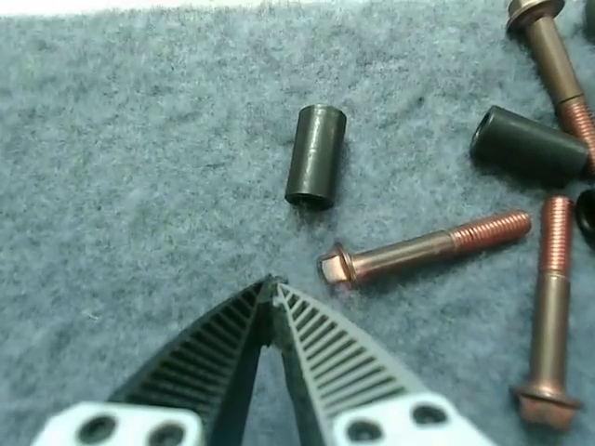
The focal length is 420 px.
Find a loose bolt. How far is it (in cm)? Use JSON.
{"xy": [423, 249], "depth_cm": 14.0}
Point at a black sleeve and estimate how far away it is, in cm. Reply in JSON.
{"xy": [316, 154], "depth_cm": 14.5}
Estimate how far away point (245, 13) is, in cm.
17.7
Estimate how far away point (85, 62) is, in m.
0.176
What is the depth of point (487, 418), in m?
0.134
